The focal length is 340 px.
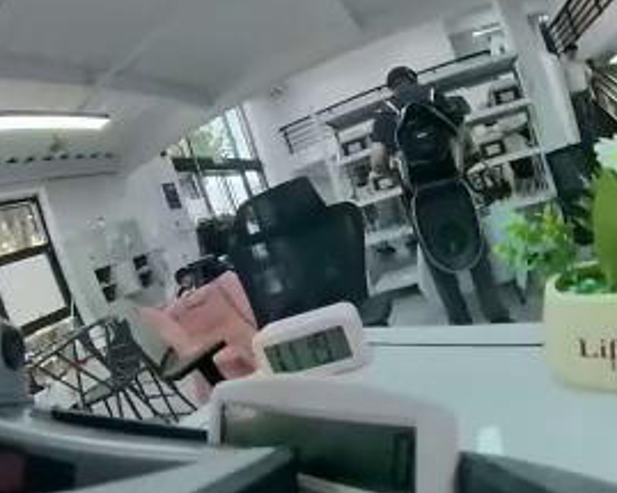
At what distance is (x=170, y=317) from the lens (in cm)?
174.7

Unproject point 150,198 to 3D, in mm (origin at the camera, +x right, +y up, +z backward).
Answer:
(-2236, 697, -4897)

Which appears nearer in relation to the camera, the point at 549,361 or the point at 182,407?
the point at 549,361

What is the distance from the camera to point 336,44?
329.1 centimetres

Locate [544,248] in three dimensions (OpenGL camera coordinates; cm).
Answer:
(20.4, 0.2, -25.8)

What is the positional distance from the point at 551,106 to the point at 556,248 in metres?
3.35

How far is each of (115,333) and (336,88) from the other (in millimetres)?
3782

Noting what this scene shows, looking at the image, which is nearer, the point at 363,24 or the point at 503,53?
the point at 503,53

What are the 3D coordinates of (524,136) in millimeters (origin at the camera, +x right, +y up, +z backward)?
(1837, 1027, -2629)

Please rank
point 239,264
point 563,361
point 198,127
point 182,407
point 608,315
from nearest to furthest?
point 608,315 < point 563,361 < point 239,264 < point 182,407 < point 198,127

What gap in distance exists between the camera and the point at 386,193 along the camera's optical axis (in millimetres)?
3014

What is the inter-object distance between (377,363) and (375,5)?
373.3 centimetres

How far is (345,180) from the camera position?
3239mm

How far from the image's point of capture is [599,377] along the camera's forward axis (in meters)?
0.18

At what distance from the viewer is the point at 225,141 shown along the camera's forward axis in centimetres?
472.9

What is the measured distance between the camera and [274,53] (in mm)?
3526

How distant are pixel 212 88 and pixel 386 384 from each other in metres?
4.22

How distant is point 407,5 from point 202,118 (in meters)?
2.50

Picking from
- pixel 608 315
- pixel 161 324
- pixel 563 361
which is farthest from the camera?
pixel 161 324

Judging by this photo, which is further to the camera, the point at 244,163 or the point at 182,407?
the point at 244,163

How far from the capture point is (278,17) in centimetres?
286.2

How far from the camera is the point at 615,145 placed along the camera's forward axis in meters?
0.17

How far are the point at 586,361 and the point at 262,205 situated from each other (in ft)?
3.65
